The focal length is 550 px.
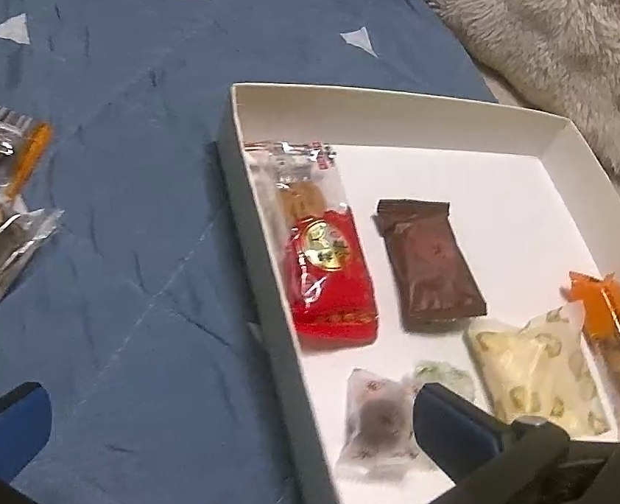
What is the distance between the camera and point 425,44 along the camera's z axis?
19.93 inches

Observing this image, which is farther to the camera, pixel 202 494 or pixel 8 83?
pixel 8 83

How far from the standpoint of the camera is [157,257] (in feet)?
0.971

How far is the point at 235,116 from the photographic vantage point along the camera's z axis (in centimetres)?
30.9

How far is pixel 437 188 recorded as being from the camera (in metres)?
0.407

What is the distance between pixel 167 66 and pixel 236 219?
13.9cm

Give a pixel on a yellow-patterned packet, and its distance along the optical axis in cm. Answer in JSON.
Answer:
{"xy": [536, 375], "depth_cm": 31.1}

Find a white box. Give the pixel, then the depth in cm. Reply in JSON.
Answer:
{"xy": [396, 106], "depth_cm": 38.3}

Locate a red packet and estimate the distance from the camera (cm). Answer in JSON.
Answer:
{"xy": [330, 272], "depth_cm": 29.5}

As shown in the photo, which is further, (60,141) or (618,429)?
(618,429)

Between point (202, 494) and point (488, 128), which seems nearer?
point (202, 494)

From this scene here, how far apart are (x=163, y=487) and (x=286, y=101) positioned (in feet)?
0.793

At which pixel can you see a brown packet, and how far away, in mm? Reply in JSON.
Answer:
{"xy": [429, 268], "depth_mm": 339}

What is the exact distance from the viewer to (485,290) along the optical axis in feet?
1.208

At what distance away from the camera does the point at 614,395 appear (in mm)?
359

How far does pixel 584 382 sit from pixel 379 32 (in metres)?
0.353

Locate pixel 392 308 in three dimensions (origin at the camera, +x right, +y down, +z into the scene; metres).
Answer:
(0.050, 0.034, 0.332)

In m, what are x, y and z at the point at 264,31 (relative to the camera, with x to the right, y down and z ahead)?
(-0.034, -0.184, 0.434)

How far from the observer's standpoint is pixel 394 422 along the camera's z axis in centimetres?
27.5

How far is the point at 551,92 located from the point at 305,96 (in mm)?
328

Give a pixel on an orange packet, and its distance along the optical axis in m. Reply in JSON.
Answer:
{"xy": [610, 312], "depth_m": 0.369}

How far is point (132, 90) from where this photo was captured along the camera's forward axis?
34.9cm
